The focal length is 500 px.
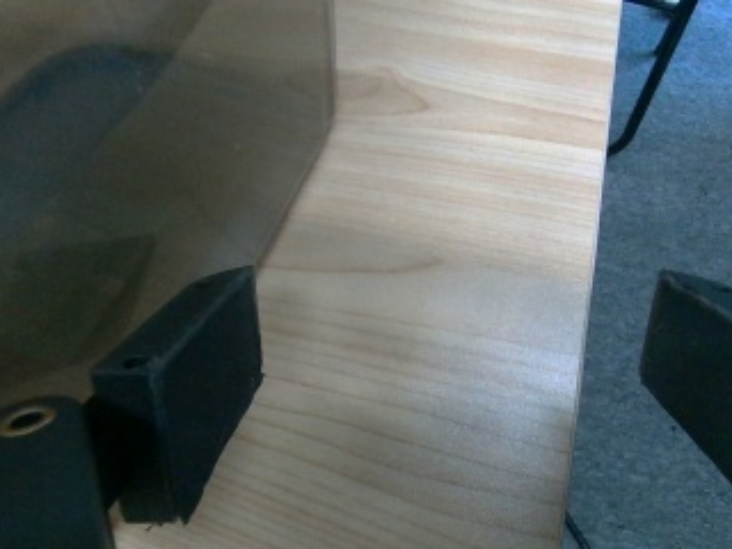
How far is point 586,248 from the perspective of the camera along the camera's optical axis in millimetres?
138

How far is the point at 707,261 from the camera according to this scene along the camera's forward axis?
814 mm

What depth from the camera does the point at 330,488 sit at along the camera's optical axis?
11.2cm

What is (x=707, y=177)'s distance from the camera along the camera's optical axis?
90.3cm

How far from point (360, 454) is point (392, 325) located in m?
0.033

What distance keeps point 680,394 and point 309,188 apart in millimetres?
115

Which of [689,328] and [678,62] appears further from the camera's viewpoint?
[678,62]

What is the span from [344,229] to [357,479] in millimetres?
69

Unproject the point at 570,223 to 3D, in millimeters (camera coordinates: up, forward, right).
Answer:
(15, 143, 61)

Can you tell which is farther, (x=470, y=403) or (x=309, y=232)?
(x=309, y=232)

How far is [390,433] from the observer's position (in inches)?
4.60

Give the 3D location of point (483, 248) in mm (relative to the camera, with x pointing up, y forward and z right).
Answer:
(8, 141, 34)

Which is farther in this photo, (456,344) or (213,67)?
(456,344)

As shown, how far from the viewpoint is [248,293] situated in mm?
86

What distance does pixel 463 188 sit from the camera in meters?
0.152

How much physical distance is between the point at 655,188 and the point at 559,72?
0.871 m

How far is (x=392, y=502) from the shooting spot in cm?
10.9
